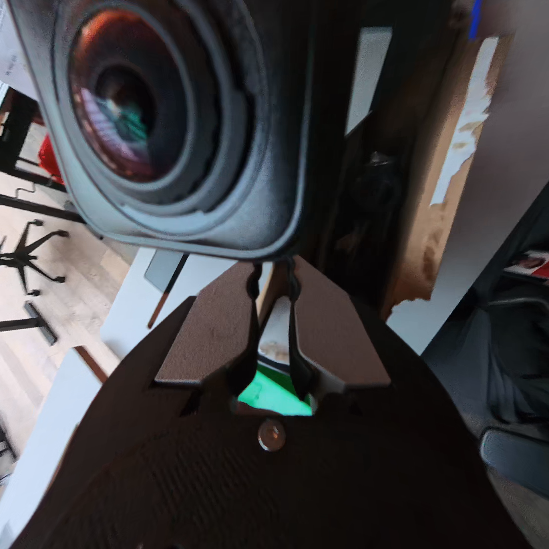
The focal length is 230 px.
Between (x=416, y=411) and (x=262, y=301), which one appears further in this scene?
(x=262, y=301)

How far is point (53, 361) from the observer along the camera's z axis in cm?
196.9

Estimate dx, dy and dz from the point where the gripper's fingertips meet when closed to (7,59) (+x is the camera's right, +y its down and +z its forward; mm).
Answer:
(-368, -281, 165)

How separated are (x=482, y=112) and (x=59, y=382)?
1.050m

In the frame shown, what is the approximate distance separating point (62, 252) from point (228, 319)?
8.565 feet

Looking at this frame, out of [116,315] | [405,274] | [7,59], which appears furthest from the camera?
[116,315]

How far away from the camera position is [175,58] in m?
0.043

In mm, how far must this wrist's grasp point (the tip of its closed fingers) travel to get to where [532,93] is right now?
590

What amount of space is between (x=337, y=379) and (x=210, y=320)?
0.155 feet

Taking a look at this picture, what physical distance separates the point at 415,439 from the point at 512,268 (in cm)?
60.8

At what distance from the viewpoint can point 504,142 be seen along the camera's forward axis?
408mm

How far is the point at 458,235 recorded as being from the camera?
1.395 ft

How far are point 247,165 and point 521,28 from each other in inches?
27.83

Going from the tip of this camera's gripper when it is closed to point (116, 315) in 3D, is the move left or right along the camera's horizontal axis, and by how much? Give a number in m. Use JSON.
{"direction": "left", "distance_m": 0.504}

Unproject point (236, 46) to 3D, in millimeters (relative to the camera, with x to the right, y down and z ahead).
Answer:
(-7, -41, 41)

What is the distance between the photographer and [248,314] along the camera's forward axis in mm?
86

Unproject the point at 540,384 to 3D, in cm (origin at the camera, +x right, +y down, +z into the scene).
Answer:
(45.7, 18.9, 39.5)

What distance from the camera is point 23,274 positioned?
1.905 metres

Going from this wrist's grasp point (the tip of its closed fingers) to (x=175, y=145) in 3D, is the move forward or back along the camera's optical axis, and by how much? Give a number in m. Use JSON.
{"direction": "back", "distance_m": 0.104}

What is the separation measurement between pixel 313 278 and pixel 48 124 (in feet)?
0.320

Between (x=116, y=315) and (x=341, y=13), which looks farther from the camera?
(x=116, y=315)

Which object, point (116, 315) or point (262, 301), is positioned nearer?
point (262, 301)

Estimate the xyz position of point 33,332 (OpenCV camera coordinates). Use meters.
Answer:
(-2.201, 0.531, 2.102)

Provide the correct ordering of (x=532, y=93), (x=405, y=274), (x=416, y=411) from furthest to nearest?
(x=532, y=93), (x=405, y=274), (x=416, y=411)

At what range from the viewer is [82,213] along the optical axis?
2.70 inches

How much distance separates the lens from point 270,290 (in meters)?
0.144

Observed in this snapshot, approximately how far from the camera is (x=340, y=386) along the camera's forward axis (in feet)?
0.208
